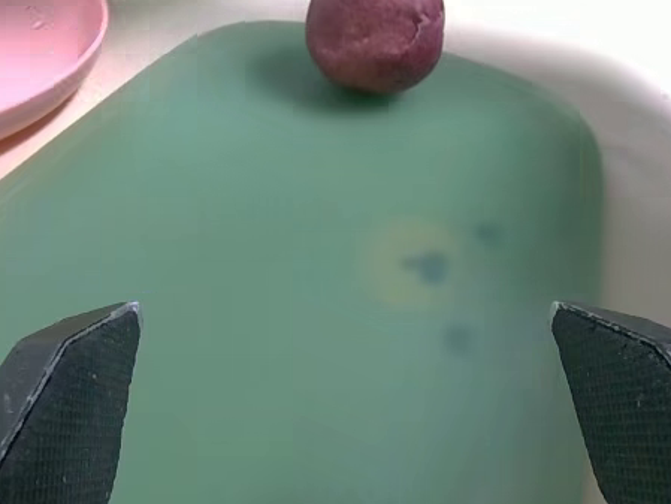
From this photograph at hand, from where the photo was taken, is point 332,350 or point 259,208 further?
point 259,208

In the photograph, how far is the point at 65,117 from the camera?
249mm

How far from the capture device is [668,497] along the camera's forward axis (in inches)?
2.86

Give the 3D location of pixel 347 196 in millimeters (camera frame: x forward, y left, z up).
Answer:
(227, -4, 21)

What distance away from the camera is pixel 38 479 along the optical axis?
0.203 feet

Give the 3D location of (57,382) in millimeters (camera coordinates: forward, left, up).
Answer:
(68, 34, -16)

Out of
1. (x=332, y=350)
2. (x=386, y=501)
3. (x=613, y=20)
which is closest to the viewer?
(x=386, y=501)

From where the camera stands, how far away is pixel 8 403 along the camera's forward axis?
0.063 m

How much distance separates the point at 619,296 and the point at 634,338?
0.460ft

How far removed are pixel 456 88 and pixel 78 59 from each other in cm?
17.5

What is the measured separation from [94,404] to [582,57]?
0.335 metres

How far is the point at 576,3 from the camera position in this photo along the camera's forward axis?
394mm

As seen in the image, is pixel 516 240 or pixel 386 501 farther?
pixel 516 240

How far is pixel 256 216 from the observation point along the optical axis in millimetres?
214

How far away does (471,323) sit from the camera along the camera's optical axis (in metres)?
0.190

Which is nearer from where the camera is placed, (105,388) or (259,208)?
(105,388)

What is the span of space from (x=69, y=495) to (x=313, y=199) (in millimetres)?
165

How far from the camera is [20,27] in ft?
0.964

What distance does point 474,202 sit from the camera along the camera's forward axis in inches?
9.16

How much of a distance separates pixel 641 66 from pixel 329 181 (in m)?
0.215

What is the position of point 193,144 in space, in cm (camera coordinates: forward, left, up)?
(24.1, 5.9, 4.4)

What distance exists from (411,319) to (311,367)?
38mm

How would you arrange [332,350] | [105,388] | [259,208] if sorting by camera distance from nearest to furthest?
[105,388], [332,350], [259,208]
